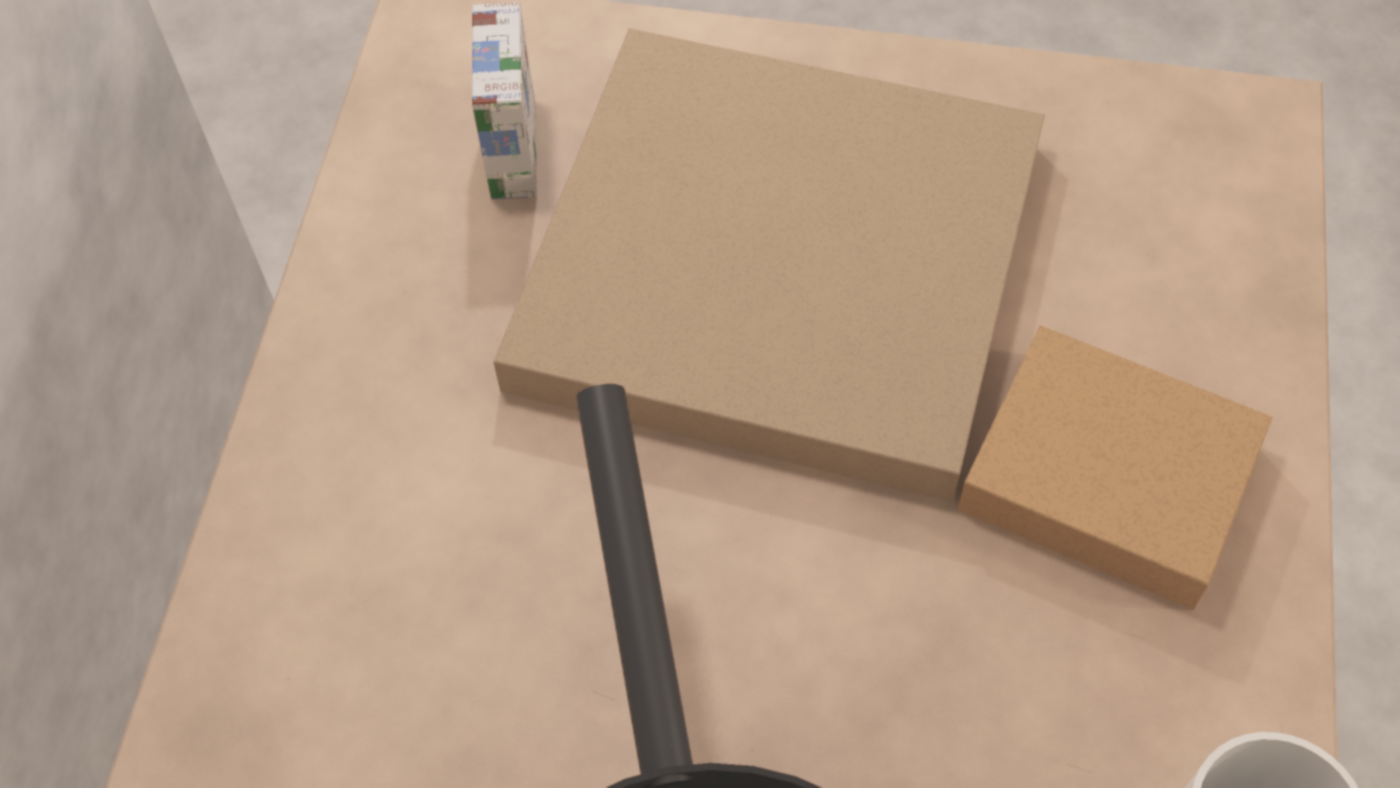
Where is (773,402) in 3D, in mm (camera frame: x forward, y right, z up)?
(869, 37, -4)

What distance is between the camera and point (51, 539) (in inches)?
43.50

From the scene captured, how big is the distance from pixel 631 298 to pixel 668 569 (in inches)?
5.76

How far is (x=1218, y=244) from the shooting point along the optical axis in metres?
0.951

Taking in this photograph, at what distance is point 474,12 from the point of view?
0.935 metres

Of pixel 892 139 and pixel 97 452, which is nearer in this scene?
pixel 892 139

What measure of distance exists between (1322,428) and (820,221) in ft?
0.929

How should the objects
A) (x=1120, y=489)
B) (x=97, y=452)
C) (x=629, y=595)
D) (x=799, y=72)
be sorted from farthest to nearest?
(x=97, y=452) → (x=799, y=72) → (x=1120, y=489) → (x=629, y=595)

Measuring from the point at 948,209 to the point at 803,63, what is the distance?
0.505 ft

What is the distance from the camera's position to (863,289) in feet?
2.961

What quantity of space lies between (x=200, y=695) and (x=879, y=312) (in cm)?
39.0

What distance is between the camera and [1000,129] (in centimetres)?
95.5

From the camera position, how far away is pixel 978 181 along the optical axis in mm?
937

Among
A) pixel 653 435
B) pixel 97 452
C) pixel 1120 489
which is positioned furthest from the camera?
pixel 97 452

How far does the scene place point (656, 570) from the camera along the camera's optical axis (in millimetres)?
723

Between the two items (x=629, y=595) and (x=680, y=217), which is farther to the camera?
(x=680, y=217)

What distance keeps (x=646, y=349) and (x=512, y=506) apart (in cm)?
10.6

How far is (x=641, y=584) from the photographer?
2.342 ft

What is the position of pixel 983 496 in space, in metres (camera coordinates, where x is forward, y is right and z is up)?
(0.847, 0.140, -0.051)

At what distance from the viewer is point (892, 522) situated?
2.850 feet

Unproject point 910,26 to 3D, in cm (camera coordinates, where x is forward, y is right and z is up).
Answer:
(201.4, 24.7, 43.1)

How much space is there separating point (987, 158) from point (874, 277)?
0.336 feet
